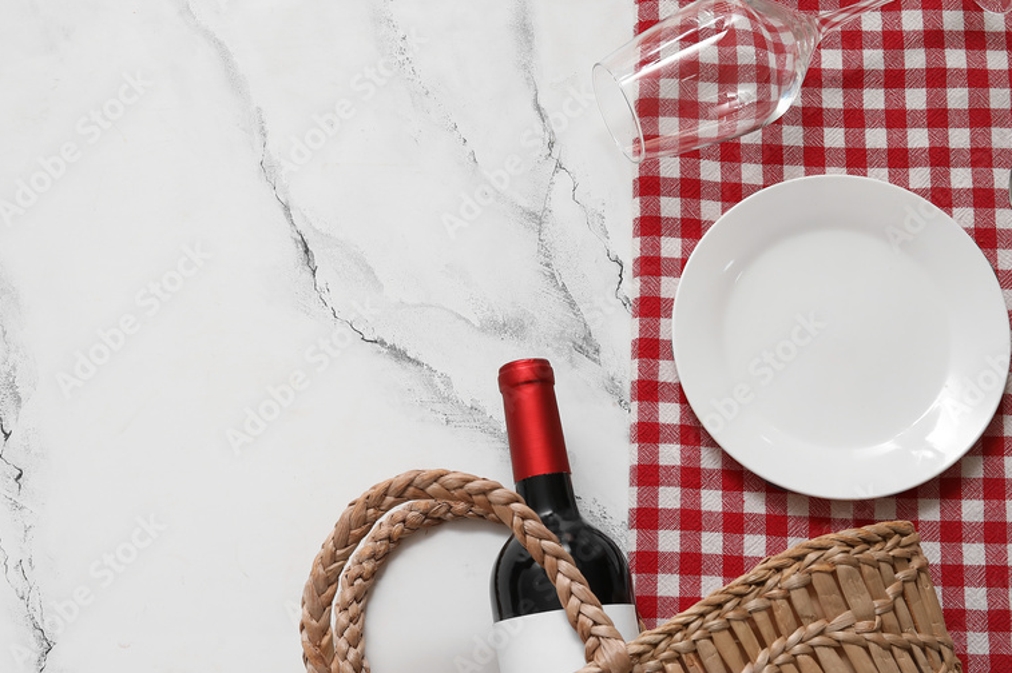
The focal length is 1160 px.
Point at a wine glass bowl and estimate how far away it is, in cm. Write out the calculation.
Position in the image: (703, 75)
Endpoints: (604, 118), (816, 27)
Apparent size = √((816 − 604)² + (118 − 27)²) = 231 px
Actual size ≈ 12.6 cm
Distance = focal length × actual size ÷ apparent size = 1160 × 12.6 ÷ 231 = 63.3 cm
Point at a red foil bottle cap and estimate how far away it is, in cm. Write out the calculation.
Position in the image: (532, 418)
Endpoints: (523, 359), (542, 474)
Apparent size = √((542 − 523)² + (474 − 359)²) = 117 px
Actual size ≈ 5.8 cm
Distance = focal length × actual size ÷ apparent size = 1160 × 5.8 ÷ 117 = 57.5 cm
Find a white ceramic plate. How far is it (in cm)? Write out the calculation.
Position in the image: (841, 335)
Endpoints: (686, 269), (996, 405)
Apparent size = √((996 − 686)² + (405 − 269)²) = 339 px
Actual size ≈ 19.2 cm
Distance = focal length × actual size ÷ apparent size = 1160 × 19.2 ÷ 339 = 65.7 cm
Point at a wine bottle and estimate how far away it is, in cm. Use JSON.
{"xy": [519, 574], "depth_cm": 59.8}
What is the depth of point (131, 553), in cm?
68.7
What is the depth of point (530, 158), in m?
0.706
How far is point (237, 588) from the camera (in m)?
0.683
